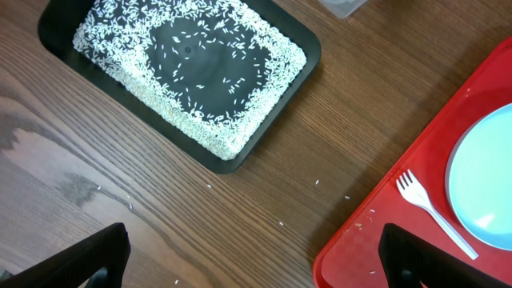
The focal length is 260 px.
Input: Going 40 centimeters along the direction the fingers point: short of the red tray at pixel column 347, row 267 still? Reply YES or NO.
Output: NO
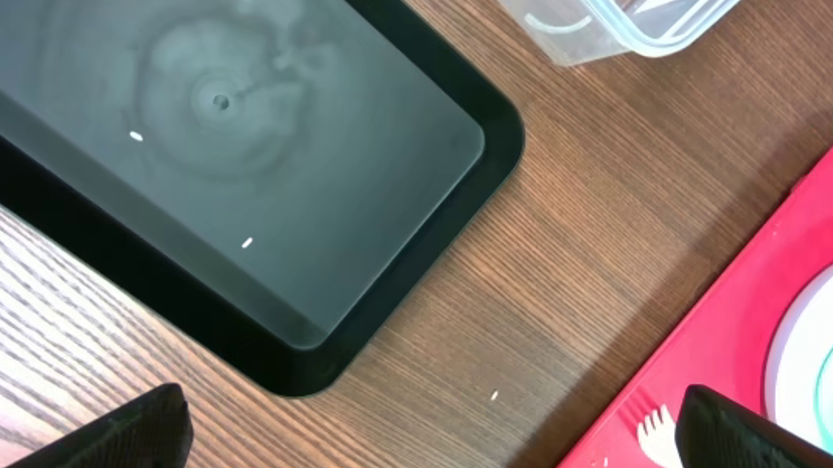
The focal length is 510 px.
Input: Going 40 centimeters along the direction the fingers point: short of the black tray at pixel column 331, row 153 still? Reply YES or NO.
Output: NO
